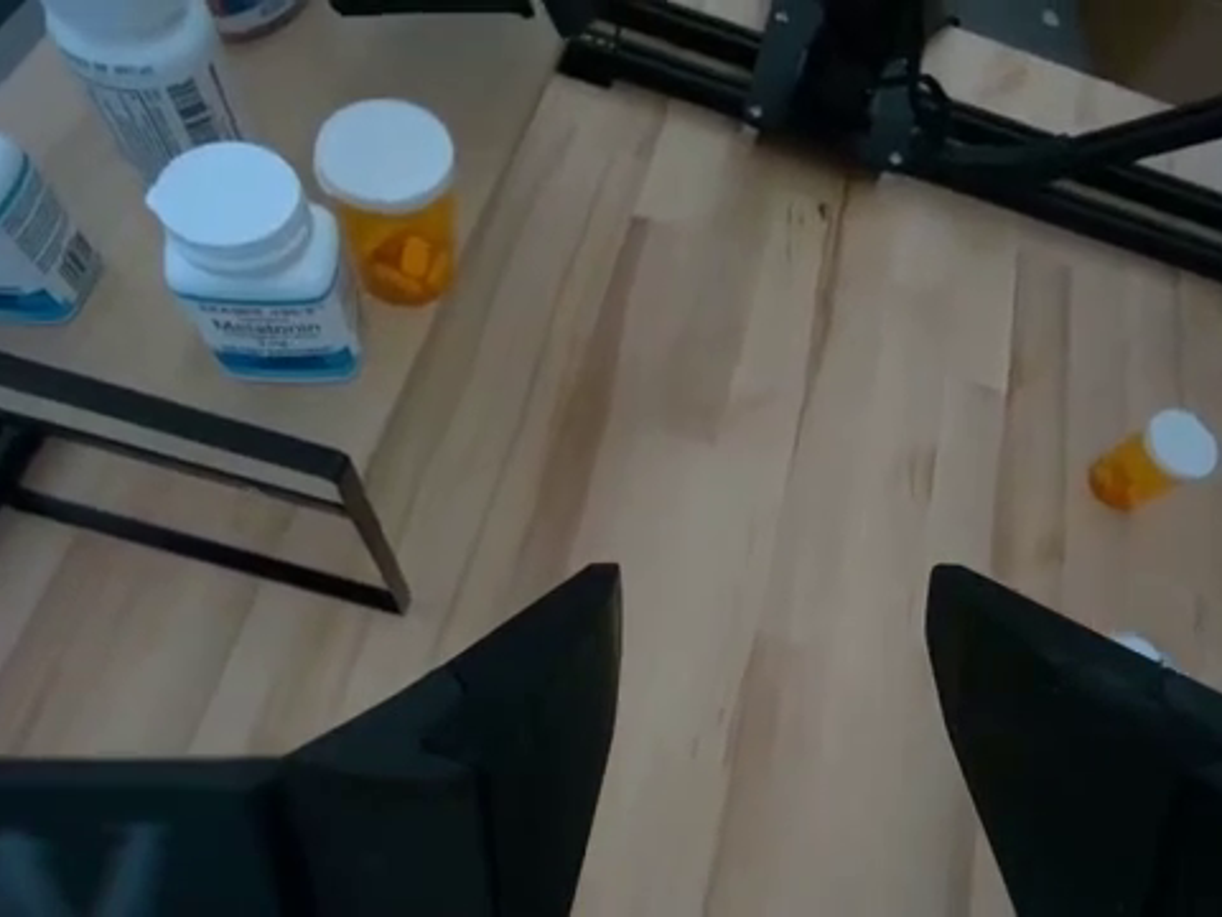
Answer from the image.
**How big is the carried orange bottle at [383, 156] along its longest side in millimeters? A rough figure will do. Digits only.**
73

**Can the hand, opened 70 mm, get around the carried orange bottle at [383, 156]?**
Yes

